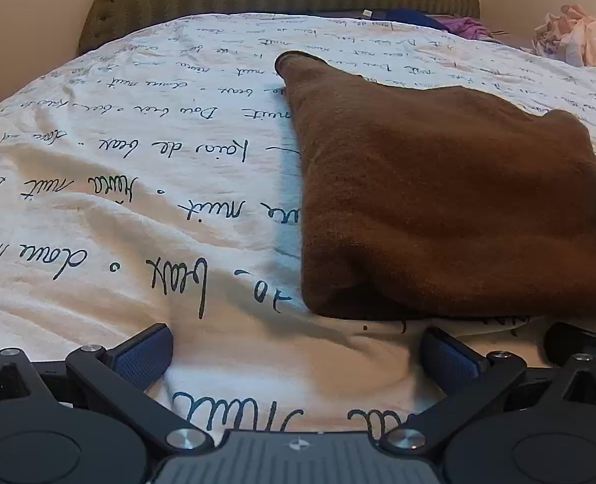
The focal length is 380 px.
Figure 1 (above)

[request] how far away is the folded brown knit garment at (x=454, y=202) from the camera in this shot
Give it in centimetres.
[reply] Approximately 16.6 centimeters.
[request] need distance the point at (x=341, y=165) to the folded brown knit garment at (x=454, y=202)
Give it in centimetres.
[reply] Approximately 5.8 centimeters.
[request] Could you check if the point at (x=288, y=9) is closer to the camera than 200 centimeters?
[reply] Yes.
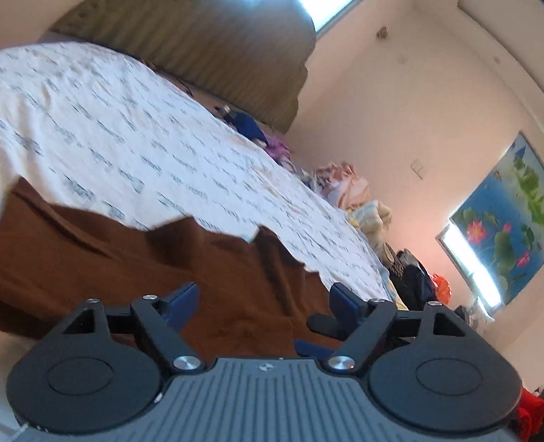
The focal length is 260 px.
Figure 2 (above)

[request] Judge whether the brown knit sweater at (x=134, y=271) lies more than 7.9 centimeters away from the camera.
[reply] Yes.
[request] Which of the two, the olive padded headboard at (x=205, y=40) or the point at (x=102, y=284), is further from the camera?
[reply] The olive padded headboard at (x=205, y=40).
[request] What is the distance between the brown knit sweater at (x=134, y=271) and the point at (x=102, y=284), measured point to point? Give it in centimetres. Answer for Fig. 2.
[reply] Approximately 3.2 centimeters.
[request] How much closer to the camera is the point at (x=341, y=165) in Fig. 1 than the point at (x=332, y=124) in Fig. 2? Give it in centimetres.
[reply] 223.7 centimeters.
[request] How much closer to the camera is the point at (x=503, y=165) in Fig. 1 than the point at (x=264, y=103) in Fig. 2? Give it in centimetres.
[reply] 163.3 centimeters.
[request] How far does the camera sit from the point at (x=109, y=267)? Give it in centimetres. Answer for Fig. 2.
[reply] Approximately 17.3 centimeters.
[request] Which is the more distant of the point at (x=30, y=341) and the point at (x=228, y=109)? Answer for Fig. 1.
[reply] The point at (x=228, y=109).
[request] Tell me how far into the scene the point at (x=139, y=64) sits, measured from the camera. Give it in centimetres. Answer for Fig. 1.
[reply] Approximately 39.8 centimeters.
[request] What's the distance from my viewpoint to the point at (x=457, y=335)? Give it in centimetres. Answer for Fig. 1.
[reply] Approximately 14.1 centimeters.
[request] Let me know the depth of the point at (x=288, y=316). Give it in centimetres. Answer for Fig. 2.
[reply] Approximately 31.7 centimeters.
